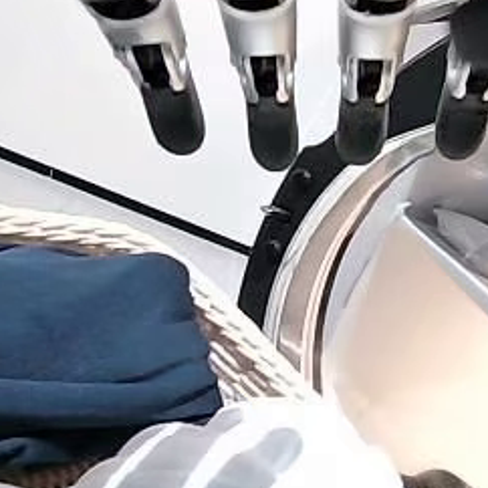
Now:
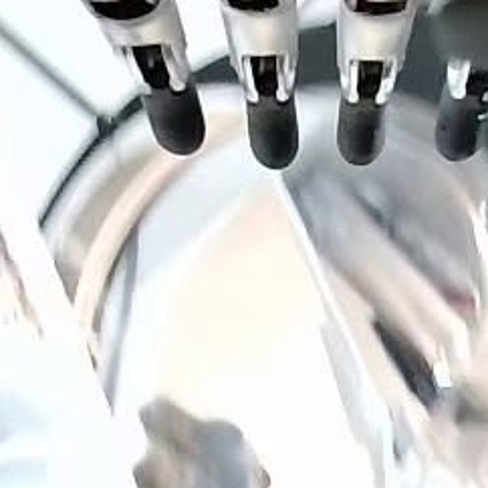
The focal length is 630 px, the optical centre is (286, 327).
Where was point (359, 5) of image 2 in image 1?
on the gripper
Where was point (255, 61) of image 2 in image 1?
on the gripper
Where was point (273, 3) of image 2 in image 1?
on the gripper
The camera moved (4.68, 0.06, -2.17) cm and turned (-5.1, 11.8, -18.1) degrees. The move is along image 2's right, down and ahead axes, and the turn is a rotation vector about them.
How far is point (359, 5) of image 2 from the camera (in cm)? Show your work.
Same point in image 1: it moves with the camera, so can't triangulate
Depth by eye ≈ 13.1 cm
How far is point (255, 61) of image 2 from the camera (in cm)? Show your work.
Same point in image 1: it moves with the camera, so can't triangulate
Depth by eye ≈ 14.8 cm
